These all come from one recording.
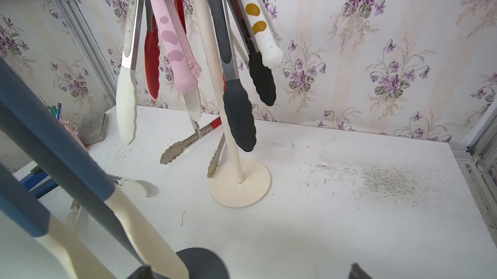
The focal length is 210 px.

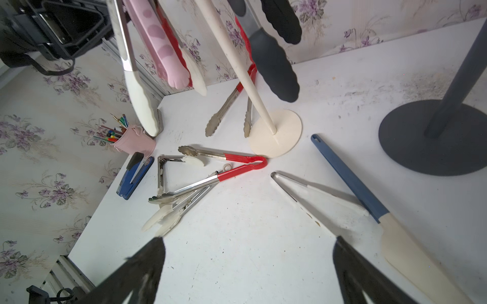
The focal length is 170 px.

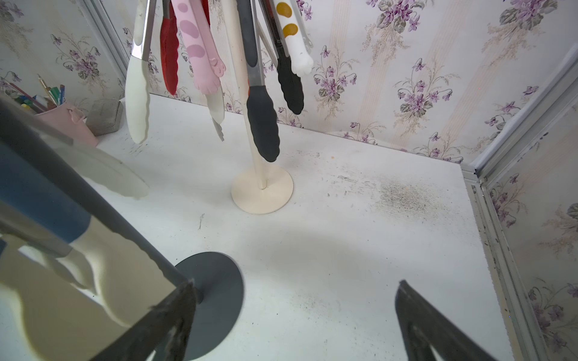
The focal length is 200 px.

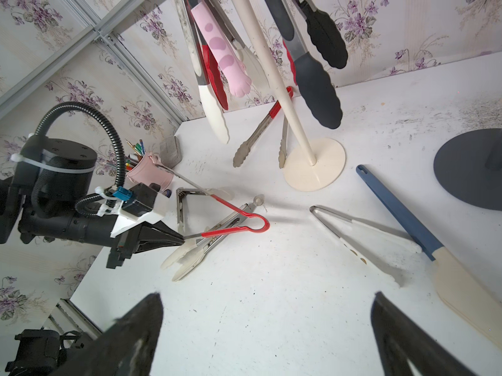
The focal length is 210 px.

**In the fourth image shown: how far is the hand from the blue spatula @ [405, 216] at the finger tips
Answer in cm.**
29.8cm

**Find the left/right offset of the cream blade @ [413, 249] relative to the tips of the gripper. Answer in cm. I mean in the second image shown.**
19.7cm right

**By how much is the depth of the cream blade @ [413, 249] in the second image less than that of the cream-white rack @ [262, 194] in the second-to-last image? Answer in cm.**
24.6cm

